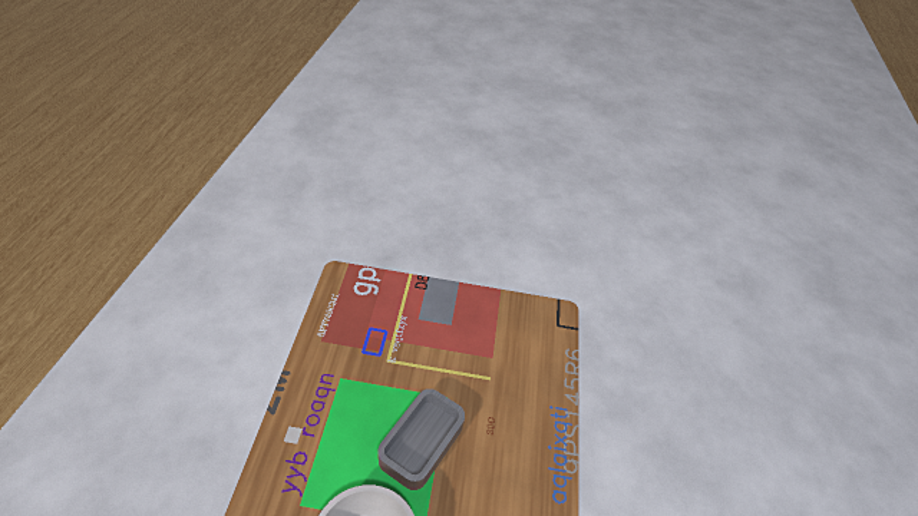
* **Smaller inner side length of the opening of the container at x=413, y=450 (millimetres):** 33
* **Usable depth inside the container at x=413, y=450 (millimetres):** 15
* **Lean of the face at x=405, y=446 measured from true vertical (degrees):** 89
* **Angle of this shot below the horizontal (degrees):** 49
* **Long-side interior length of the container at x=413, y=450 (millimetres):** 61
